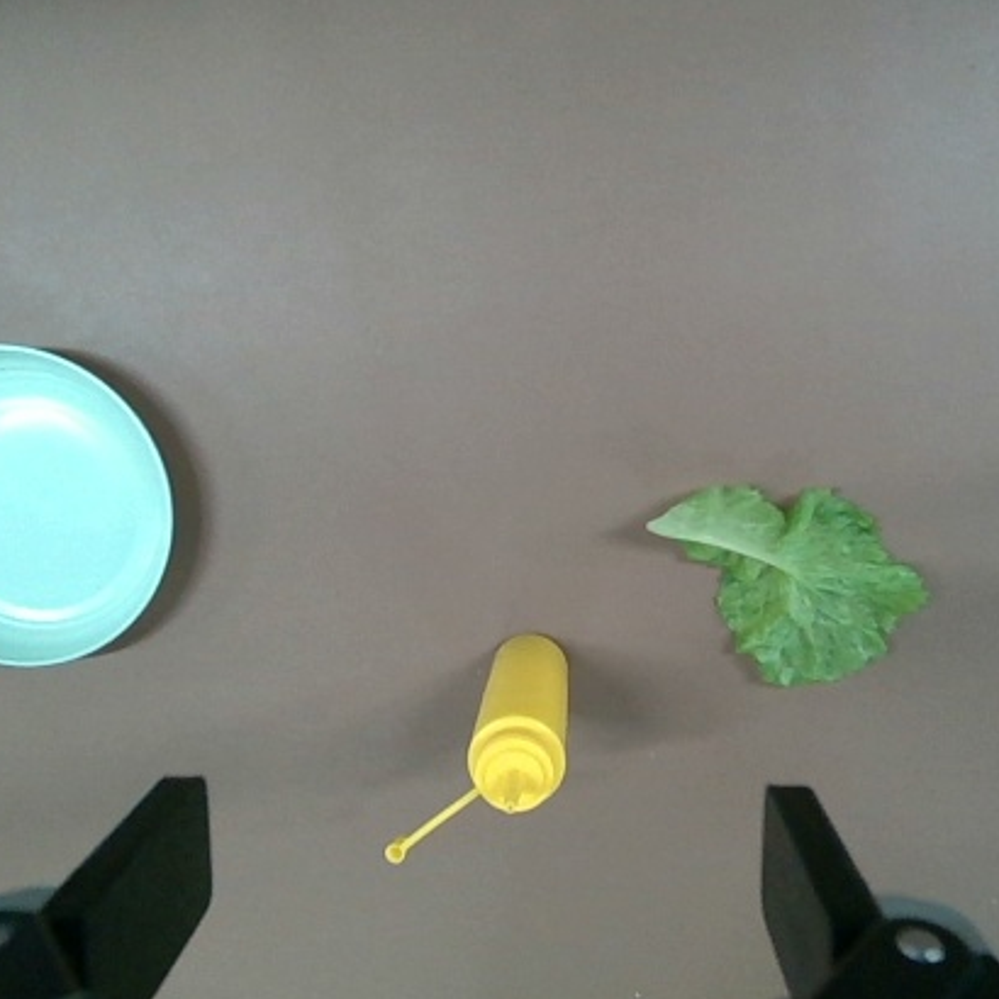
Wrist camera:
Query: Please say whether the green lettuce leaf lies to the right of the robot's hand. Answer yes or no.
Result: yes
Query: Along the gripper's pointing direction, how far is the fingertip plane from the yellow squeeze bottle? Tell me briefly.
Result: About 28.0cm along the axis.
Query: what's the forward distance to the green lettuce leaf from the fingertips along the gripper's pointing direction
Tell me briefly.
Result: Still 39.1cm.
